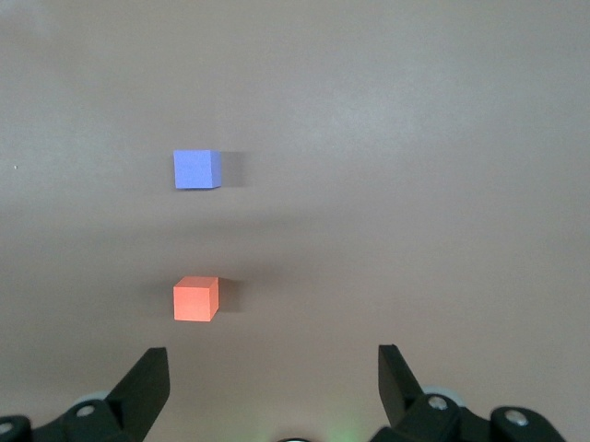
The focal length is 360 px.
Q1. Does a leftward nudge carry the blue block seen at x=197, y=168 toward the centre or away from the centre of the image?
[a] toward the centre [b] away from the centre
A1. [b]

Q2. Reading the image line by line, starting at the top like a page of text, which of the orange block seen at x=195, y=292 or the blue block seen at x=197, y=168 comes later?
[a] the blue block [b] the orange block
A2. [b]

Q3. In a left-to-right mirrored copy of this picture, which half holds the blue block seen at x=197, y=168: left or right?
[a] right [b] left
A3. [a]

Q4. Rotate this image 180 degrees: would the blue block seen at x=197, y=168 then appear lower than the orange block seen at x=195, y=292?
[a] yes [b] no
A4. [a]

